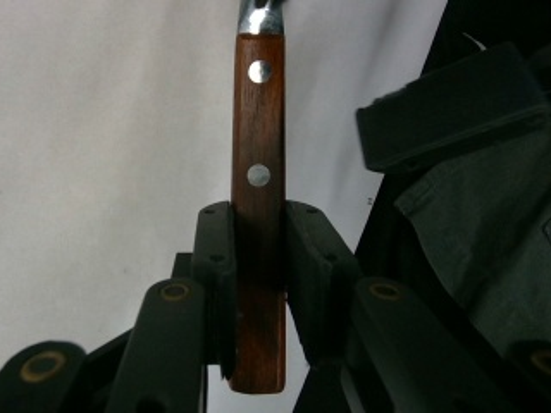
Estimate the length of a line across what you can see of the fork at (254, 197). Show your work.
Real size ≈ 1.3 cm
Edges: (231, 197), (284, 197)
Size in the image = 284 - 231 = 53 px
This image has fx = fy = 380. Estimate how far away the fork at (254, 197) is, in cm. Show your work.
Distance from the camera = focal length · real size / size in the image = 380 · 1.3 / 53 = 9.3 cm
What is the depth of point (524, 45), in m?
0.255
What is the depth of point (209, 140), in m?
0.152
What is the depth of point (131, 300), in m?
0.151
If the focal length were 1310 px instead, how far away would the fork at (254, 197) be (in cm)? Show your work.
Distance from the camera = focal length · real size / size in the image = 1310 · 1.3 / 53 = 32.1 cm
